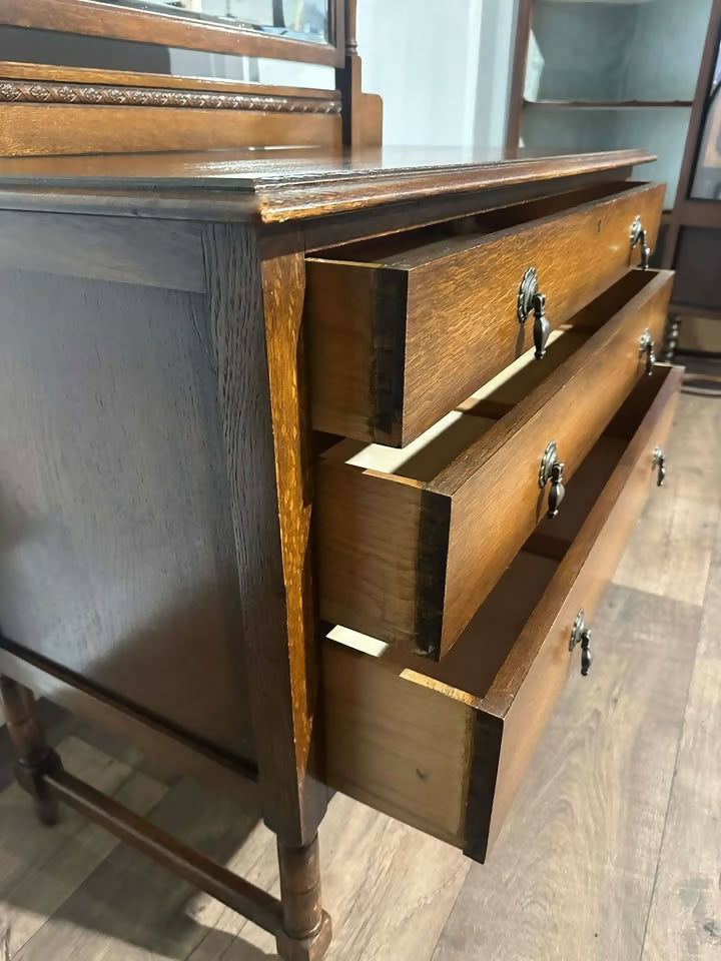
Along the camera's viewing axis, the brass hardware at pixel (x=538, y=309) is 1.03 metres out.
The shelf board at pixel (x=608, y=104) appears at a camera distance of 2.66 metres.
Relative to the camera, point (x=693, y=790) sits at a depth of 1.34 metres.
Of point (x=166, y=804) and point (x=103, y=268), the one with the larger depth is point (x=166, y=804).
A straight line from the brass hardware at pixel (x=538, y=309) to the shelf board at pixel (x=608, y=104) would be 1.86 metres long.
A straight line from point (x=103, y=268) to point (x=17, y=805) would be 0.83 metres long.
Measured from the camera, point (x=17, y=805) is 1.35 metres away.
